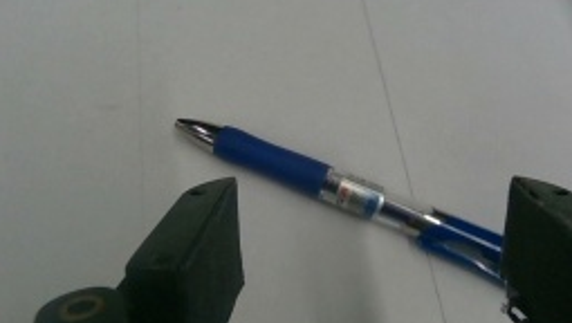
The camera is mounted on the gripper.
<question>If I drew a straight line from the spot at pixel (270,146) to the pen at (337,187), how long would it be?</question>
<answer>approx. 2.6 centimetres</answer>
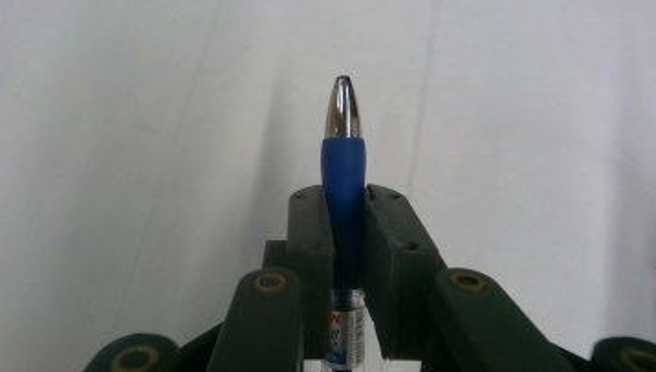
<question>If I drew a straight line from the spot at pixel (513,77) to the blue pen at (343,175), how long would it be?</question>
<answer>approx. 12.9 centimetres</answer>
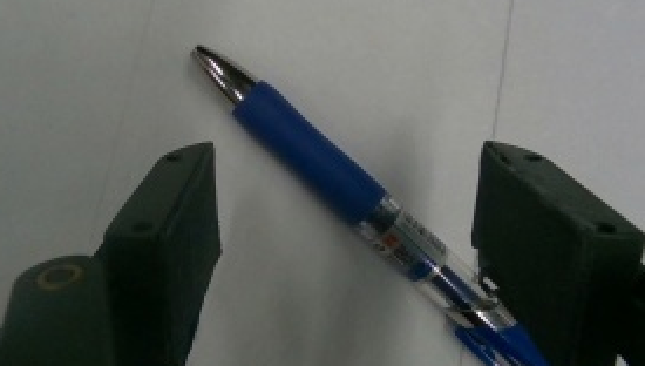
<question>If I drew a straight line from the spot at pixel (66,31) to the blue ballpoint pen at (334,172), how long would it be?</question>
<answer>approx. 7.1 centimetres</answer>
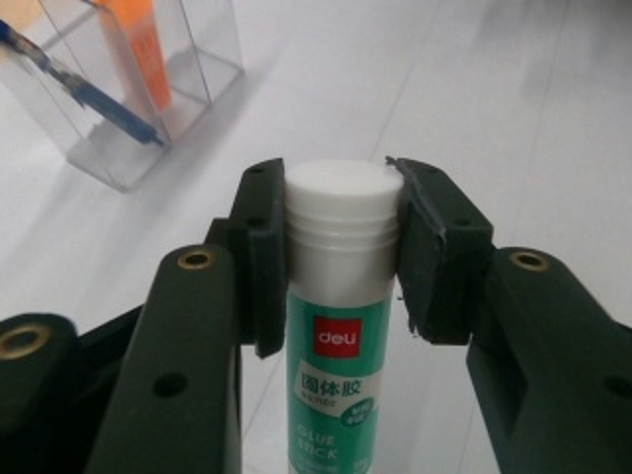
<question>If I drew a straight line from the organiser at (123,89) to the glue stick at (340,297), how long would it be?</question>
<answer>approx. 18.0 centimetres</answer>
